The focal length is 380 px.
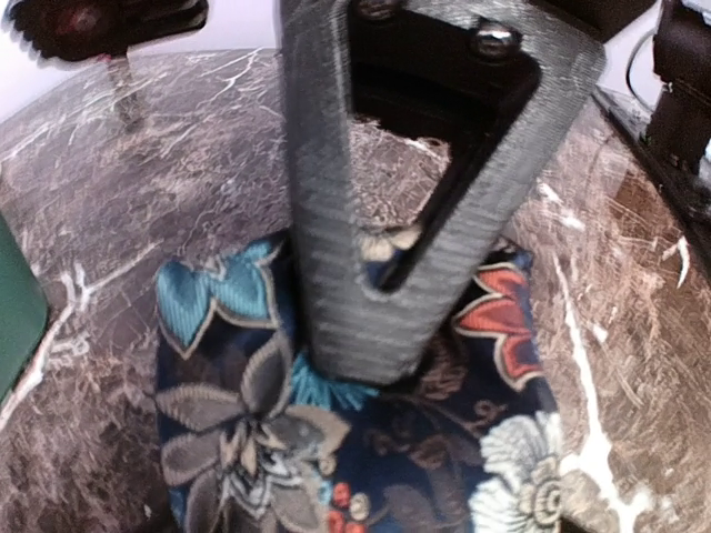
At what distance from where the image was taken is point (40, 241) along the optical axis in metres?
0.171

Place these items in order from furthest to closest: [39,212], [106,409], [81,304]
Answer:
[39,212], [81,304], [106,409]

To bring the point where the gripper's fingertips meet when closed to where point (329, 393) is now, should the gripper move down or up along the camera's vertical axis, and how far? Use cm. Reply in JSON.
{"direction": "up", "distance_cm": 3.5}

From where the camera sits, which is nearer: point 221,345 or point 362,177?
point 221,345

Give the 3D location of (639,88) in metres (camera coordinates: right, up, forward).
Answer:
(0.421, 0.258, 0.391)

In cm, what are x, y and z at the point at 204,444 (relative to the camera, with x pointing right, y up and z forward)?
(-1.9, -2.4, 4.6)

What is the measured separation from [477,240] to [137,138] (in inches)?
11.01

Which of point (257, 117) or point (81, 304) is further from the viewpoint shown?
point (257, 117)

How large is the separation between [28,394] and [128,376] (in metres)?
0.049

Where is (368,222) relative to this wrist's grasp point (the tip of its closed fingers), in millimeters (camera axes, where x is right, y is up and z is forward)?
(8, 76, 91)

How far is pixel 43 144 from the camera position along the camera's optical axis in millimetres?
258

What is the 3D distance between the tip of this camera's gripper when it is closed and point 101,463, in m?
0.085

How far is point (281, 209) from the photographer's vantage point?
188 millimetres

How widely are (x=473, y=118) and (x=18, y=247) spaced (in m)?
0.166

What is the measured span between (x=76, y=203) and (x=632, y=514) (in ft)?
1.029

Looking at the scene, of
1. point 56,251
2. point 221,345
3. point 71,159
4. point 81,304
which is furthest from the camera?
point 71,159

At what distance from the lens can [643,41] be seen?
350 mm

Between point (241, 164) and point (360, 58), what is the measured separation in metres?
0.166

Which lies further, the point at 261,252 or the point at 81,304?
the point at 81,304

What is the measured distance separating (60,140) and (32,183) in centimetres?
7.2

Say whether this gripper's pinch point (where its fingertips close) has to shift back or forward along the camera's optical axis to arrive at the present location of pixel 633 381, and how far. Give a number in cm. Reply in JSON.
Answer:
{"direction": "forward", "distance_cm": 2.9}

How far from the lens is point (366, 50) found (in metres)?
0.065

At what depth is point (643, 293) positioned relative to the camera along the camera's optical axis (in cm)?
15.4

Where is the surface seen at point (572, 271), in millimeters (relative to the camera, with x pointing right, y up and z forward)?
(110, -2, 164)

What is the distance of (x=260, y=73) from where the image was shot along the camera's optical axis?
342 mm

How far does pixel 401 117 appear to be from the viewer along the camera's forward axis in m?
0.081

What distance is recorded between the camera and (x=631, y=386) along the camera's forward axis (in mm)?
120
